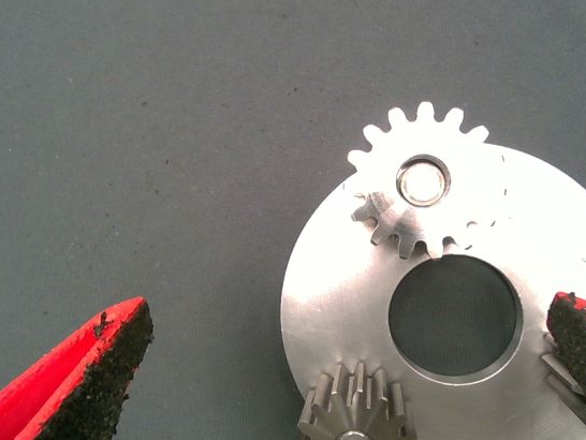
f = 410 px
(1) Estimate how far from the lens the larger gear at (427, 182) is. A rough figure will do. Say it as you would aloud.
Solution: Twelve centimetres.
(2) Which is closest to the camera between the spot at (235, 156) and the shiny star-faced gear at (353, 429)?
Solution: The shiny star-faced gear at (353, 429).
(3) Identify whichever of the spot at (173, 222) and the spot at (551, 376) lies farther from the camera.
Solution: The spot at (173, 222).
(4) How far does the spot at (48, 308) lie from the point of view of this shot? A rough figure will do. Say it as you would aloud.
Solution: Twenty centimetres.
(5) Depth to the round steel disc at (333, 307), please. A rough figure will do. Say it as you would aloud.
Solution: Sixteen centimetres.
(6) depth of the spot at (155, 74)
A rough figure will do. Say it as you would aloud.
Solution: Eighteen centimetres.
